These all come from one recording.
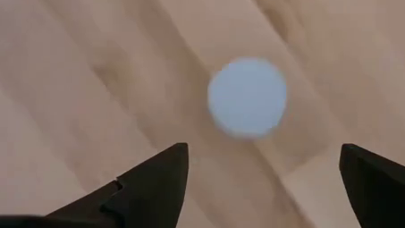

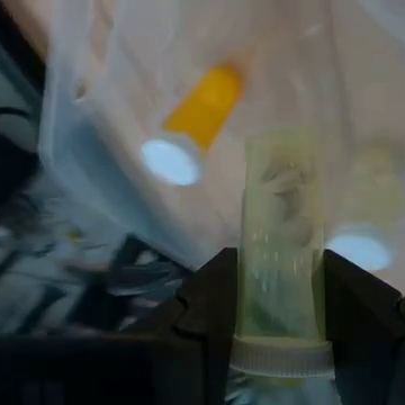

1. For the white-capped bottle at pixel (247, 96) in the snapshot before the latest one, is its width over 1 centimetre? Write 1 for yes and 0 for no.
1
